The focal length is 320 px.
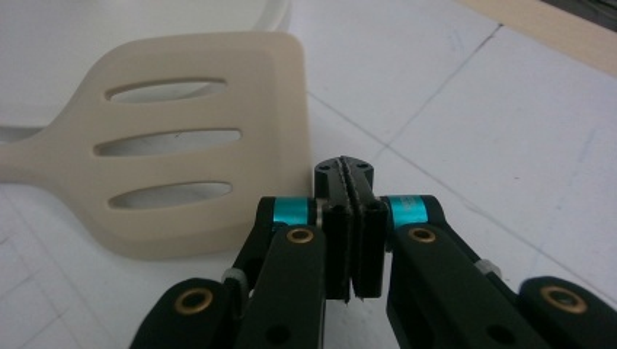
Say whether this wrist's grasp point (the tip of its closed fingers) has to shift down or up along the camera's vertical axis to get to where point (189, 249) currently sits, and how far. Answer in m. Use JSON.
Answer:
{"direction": "down", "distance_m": 0.020}

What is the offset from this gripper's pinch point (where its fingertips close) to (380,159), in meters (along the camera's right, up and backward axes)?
(0.024, 0.013, -0.030)

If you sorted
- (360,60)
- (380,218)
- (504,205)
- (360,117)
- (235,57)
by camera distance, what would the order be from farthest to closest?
(360,60)
(360,117)
(504,205)
(235,57)
(380,218)

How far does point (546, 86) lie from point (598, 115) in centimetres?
2.8

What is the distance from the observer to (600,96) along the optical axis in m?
0.171

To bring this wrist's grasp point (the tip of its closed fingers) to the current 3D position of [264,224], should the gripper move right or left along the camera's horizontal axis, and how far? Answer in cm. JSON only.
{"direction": "left", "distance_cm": 2.0}

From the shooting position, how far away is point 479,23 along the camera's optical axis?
200mm

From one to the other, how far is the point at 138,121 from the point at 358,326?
0.104m

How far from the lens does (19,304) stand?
0.344 feet

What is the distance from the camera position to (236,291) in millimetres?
65

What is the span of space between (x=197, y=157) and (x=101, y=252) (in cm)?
5.2

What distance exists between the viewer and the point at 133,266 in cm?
11.3

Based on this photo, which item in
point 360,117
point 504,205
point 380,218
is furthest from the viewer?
point 360,117

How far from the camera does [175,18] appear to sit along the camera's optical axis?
0.554ft

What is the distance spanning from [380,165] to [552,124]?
9.6 cm

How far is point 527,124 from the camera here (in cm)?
15.8

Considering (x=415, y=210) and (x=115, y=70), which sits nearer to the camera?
(x=415, y=210)

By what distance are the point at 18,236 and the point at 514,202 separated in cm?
19.7

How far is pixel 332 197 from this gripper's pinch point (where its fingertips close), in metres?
0.029

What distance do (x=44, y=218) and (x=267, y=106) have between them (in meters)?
0.098

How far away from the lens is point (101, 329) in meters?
0.102

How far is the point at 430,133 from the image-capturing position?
15.2cm

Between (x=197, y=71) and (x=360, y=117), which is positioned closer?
(x=197, y=71)

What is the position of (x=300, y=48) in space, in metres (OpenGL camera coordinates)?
(-0.002, 0.041, -0.103)

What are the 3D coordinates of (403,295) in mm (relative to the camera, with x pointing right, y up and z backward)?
(21, -27, -68)

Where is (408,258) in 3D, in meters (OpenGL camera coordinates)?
(0.020, -0.017, -0.064)

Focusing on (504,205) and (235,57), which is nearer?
(235,57)
